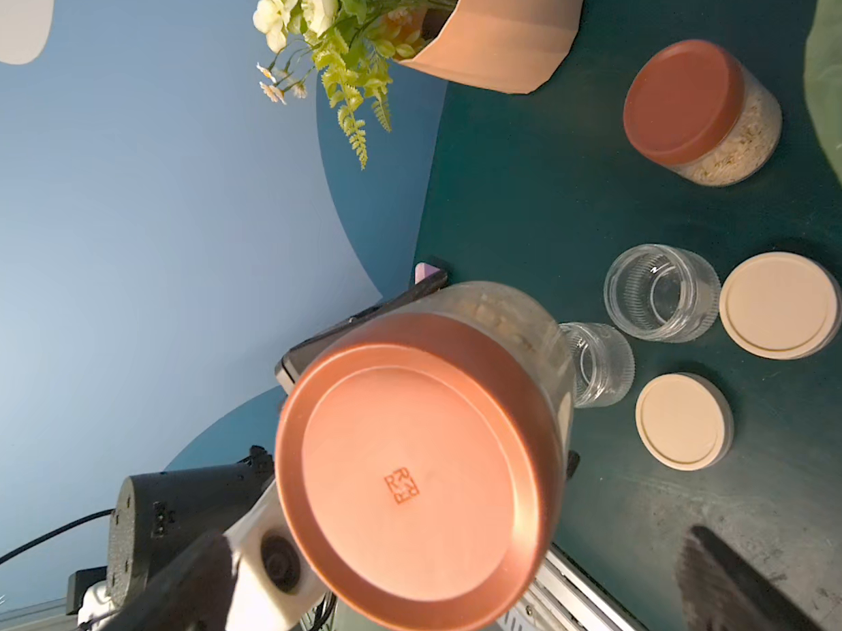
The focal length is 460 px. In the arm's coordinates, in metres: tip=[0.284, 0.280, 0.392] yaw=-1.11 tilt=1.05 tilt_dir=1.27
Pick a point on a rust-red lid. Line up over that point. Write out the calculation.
Rust-red lid: at (689, 88)
Going straight down, the gripper lands at: (530, 535)
Error right in the picture ≈ -0.046 m, after correcting for the viewing angle (in raw pixels, the point is right of the landing spot)
Error up in the picture ≈ 0.233 m
Picture right, in the arm's axes = (cos(yaw), sin(yaw)) = (cos(-1.11), sin(-1.11)) = (0.445, -0.896)
Picture up, in the arm's axes = (-sin(yaw), cos(yaw)) = (0.896, 0.445)
Move = error right × picture right + error up × picture up = -0.046 × (0.445, -0.896) + 0.233 × (0.896, 0.445) = (0.188, 0.145) m
Goal = tip + move = (0.284, 0.280) + (0.188, 0.145) = (0.472, 0.425) m
Length of the move = √(0.188² + 0.145²) = 0.237 m
Already lined up (within 0.02 m)? 0.237 ≥ 0.02, so no
